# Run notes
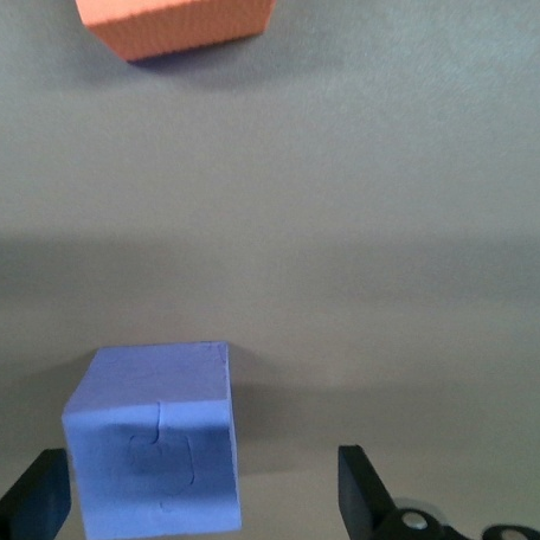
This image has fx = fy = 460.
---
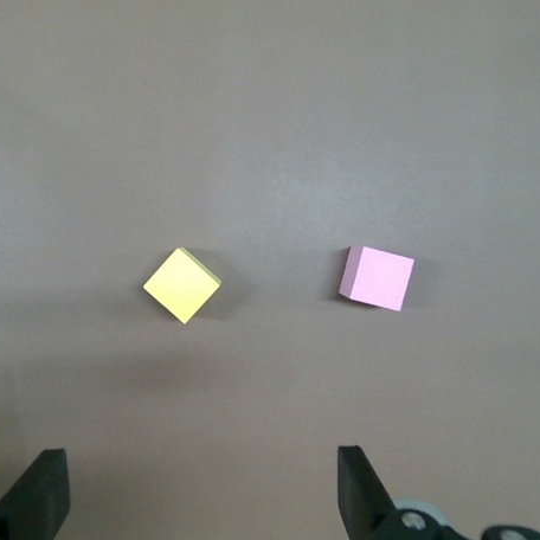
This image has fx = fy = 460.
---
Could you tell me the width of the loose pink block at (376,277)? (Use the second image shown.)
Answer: 7.7 cm.
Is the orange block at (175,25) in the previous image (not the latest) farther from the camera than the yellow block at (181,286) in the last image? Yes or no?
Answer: No.
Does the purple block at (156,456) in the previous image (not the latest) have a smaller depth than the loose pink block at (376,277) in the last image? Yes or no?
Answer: Yes.
